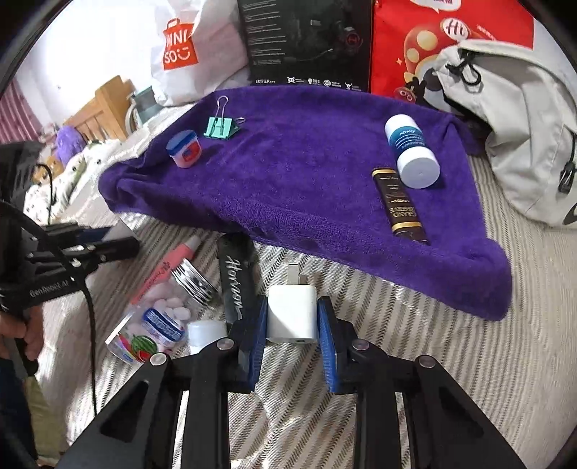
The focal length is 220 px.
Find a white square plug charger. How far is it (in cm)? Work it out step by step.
Location: (291, 314)
Opposite edges: (268, 302), (316, 304)
Span in pixels = √((316 − 268)² + (304 − 302)²) = 48 px
Actual span ≈ 2.4 cm
Distance from the camera = focal length × actual span / span in pixels = 220 × 2.4 / 48 = 11.0 cm
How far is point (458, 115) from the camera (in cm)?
20.1
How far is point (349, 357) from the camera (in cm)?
7.5
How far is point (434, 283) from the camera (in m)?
0.109
